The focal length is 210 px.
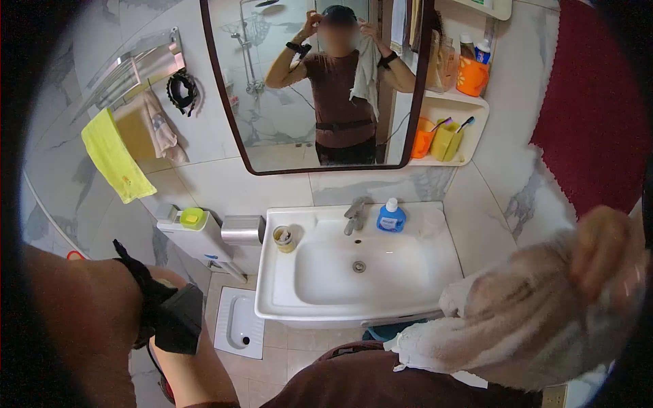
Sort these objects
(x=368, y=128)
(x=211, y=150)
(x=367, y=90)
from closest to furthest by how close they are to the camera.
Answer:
(x=211, y=150) < (x=367, y=90) < (x=368, y=128)

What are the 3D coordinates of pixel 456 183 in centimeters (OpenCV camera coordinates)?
(46.6, -7.5, 74.9)

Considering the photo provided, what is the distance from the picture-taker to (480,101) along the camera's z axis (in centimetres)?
42.9

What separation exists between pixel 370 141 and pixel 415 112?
0.60 metres

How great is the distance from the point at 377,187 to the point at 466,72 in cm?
54.7

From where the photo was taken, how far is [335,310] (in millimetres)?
706

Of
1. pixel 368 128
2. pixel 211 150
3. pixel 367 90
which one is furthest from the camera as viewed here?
pixel 368 128

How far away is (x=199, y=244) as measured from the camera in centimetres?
92.0

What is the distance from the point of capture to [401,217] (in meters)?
0.82

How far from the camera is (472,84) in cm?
38.9

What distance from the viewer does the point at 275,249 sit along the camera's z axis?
32.04 inches

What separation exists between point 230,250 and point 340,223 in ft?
2.21

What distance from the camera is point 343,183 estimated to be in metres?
0.80

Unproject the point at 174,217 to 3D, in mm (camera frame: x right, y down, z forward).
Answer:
(-823, 76, 802)

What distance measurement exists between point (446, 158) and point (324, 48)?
74.7 centimetres

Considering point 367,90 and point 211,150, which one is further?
point 367,90

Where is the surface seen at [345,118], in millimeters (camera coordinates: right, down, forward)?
(24, -386, 918)

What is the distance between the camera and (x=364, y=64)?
0.70 meters

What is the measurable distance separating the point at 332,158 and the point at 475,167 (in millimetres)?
743

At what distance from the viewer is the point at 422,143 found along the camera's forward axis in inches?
21.67

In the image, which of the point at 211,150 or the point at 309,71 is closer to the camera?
the point at 211,150

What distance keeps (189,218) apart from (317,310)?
70.1 centimetres
